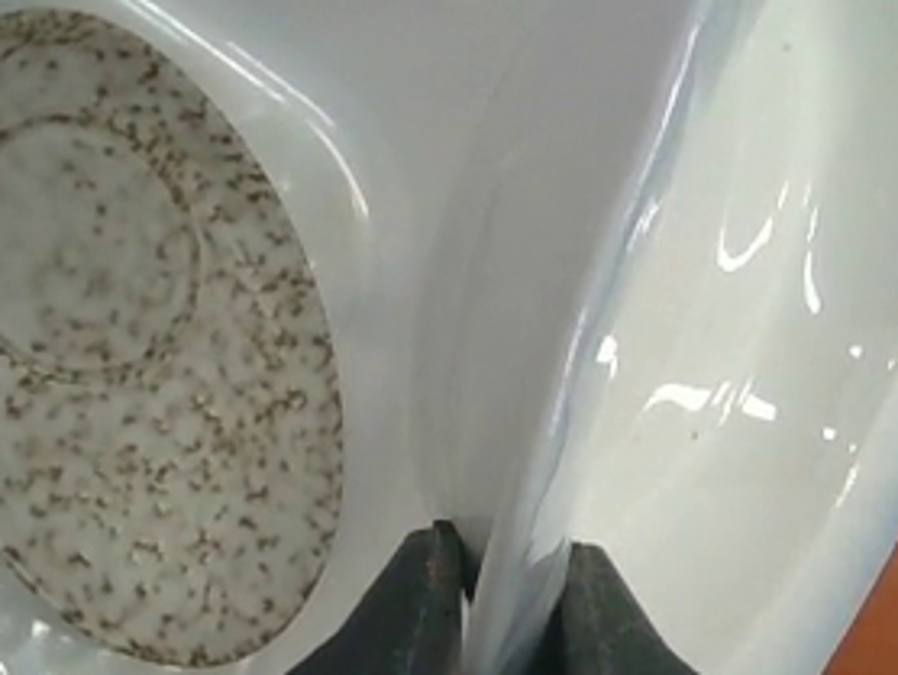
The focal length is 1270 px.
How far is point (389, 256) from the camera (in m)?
0.36
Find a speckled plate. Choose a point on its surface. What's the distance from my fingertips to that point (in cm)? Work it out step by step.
Where the fingertips would meet: at (508, 569), depth: about 14.9 cm
Speckled plate: at (111, 308), depth: about 32.0 cm
Forward = object depth - fingertip depth = 32.0 - 14.9 = 17.1 cm
Right of the fingertips: about -10.2 cm
Down from the fingertips: about -4.5 cm
Total distance = sqrt(forward^2 + right^2 + down^2) = sqrt(17.1^2 + (-10.2)^2 + (-4.5)^2) = 20.4 cm
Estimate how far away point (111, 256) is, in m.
0.32
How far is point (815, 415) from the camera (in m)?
0.23
